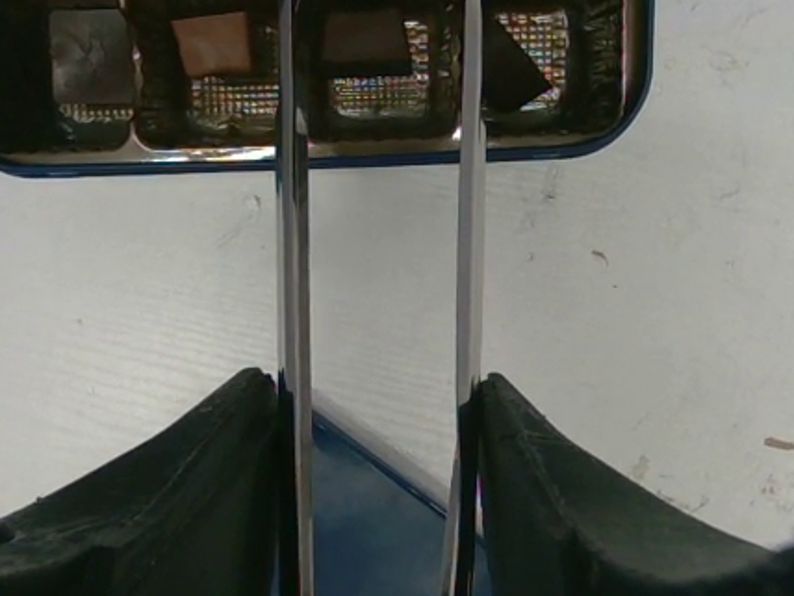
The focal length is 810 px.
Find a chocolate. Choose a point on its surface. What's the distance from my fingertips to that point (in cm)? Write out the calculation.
Where the fingertips would meet: pixel (374, 385), depth ≈ 14.9 cm
Chocolate: pixel (212, 34), depth ≈ 21.7 cm
Ahead = object depth - fingertip depth = 21.7 - 14.9 = 6.8 cm
Right of the fingertips ≈ -4.6 cm
Down from the fingertips ≈ -8.7 cm
Straight-line distance = √(ahead² + right² + down²) = √(6.8² + (-4.6)² + (-8.7)²) = 12.0 cm
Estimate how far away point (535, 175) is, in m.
0.265
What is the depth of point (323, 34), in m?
0.224
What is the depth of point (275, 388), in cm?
13.7
